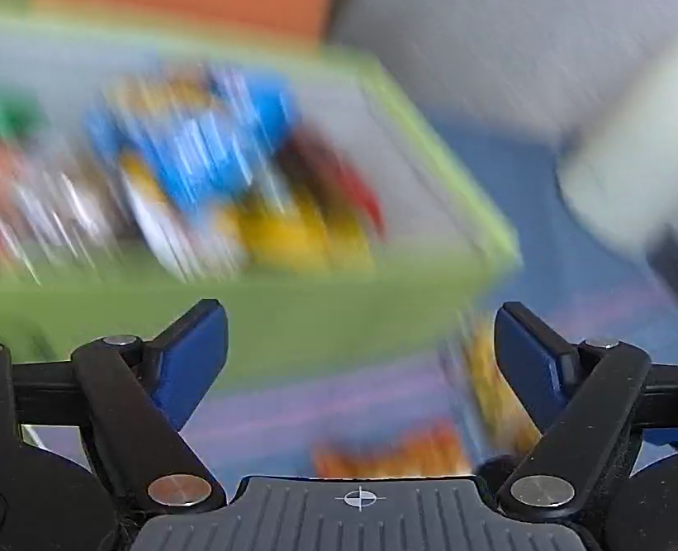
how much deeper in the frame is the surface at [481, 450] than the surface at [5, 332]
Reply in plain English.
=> About 140 millimetres further away.
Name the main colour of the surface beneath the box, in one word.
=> Blue
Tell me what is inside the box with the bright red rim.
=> The box's rim is green, not red; it holds colourful packages.
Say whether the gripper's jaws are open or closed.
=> The gripper's jaws are open.
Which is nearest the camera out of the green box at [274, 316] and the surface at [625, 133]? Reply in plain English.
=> Should be the green box at [274, 316].
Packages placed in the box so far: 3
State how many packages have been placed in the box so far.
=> 3 packages
